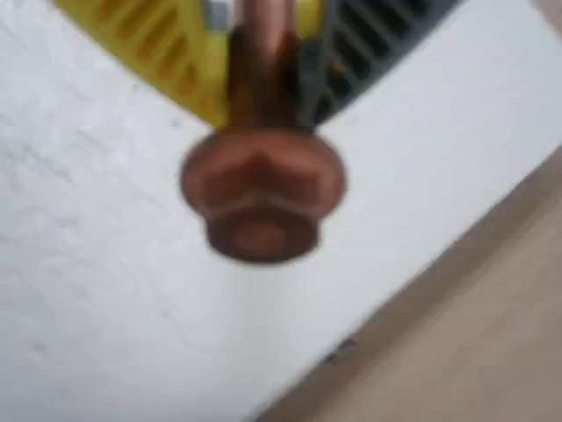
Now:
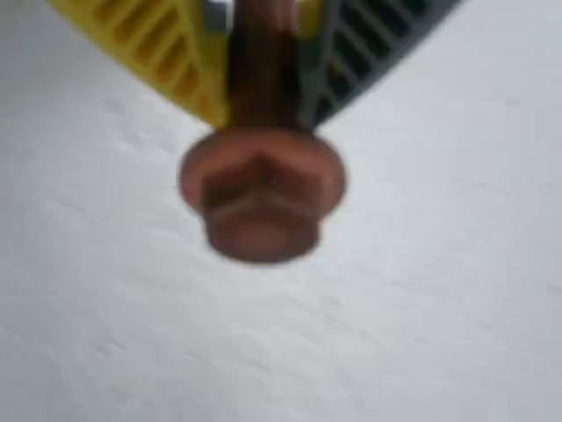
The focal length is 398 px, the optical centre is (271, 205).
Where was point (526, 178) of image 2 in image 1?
out of view
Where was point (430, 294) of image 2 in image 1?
out of view
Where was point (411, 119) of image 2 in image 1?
out of view
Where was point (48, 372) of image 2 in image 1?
out of view
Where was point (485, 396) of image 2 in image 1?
out of view
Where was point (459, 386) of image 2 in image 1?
out of view
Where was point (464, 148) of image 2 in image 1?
out of view
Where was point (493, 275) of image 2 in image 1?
out of view
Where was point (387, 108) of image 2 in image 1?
out of view
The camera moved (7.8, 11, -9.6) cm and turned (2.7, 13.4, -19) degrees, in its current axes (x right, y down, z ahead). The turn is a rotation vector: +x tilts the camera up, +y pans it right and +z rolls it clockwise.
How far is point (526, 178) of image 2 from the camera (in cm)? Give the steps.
In image 1: out of view, so can't triangulate
Depth ≈ 24.5 cm
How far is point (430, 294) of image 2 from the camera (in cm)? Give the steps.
In image 1: out of view, so can't triangulate
Depth ≈ 26.2 cm
